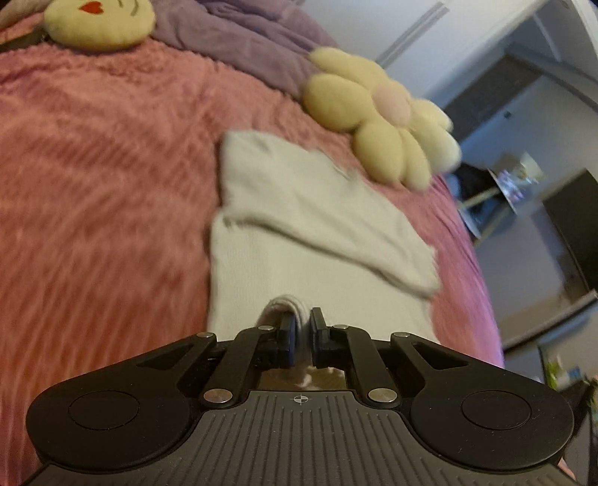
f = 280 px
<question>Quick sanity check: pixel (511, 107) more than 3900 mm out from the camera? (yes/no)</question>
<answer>No.</answer>
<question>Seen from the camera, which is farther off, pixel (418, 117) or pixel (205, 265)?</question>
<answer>Pixel (418, 117) is further.</answer>
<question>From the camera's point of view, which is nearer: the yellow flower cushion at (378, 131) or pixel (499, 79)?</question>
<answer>The yellow flower cushion at (378, 131) is the nearer one.</answer>
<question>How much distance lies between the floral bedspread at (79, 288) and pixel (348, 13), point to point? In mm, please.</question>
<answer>I'd need a view that shows the floral bedspread, and this one doesn't.</answer>
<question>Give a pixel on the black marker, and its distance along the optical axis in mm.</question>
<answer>There isn't a black marker in this view.</answer>
